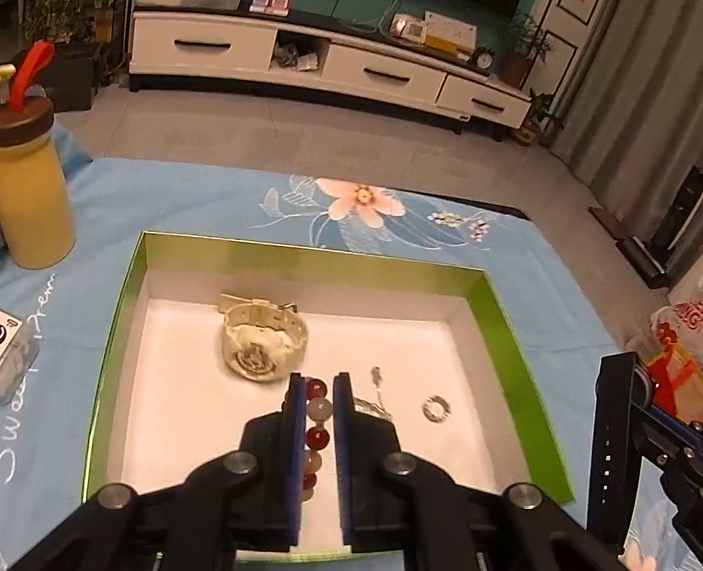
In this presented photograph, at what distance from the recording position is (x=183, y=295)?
30.2cm

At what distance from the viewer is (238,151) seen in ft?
4.410

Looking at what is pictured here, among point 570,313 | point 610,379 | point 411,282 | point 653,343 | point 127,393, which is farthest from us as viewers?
point 653,343

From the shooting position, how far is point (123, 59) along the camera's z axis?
1.413 meters

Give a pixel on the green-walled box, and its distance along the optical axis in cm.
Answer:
[499, 318], 31.1 cm

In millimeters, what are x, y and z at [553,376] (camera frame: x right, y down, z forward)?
(216, 95, 385)

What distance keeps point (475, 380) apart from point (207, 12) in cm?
163.9

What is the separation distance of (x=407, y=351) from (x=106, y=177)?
362mm

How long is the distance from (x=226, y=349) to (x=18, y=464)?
0.568ft

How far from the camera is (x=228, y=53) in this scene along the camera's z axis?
143.7cm

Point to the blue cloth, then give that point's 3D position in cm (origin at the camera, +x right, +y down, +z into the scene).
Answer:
(185, 199), at (-17.4, -9.1, 39.6)

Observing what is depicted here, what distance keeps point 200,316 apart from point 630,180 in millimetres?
2538

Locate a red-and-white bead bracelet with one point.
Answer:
(321, 424)

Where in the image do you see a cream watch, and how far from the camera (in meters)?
(261, 342), 0.261 meters

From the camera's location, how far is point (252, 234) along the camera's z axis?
39.3cm

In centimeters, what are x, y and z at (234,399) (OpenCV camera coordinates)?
(-8.1, 8.1, 27.0)

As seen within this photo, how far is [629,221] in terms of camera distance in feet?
6.556

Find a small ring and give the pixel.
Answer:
(440, 409)

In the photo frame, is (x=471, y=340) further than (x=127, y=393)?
Yes

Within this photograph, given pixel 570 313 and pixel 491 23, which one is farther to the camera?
pixel 491 23

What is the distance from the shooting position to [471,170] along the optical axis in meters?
1.818

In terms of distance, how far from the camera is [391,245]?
0.449 meters
